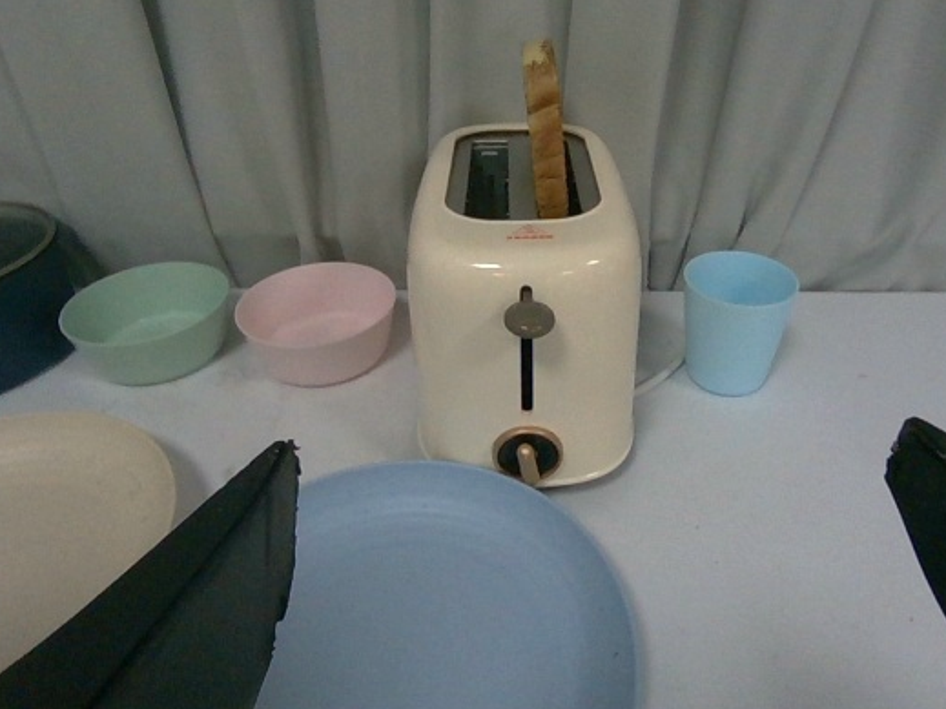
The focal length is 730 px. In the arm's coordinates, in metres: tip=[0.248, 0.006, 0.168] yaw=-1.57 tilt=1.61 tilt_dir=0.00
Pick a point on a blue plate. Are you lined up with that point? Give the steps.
Blue plate: at (440, 595)
Where the gripper would land, going straight down: below the image
Offset right in the image ≈ -0.046 m
Offset up in the image ≈ 0.174 m
Image right, in the arm's axes = (cos(yaw), sin(yaw)) = (cos(-1.57), sin(-1.57)) = (0.001, -1.000)
Image up, in the arm's axes = (-sin(yaw), cos(yaw)) = (1.000, 0.001)
Move = offset right × image right + offset up × image up = -0.046 × (0.001, -1.000) + 0.174 × (1.000, 0.001) = (0.174, 0.046) m
New position = tip + move = (0.248, 0.006) + (0.174, 0.046) = (0.422, 0.052) m
Distance to move = √(0.174² + 0.046²) = 0.180 m
Lined up (within 0.02 m)? 0.180 ≥ 0.02, so no
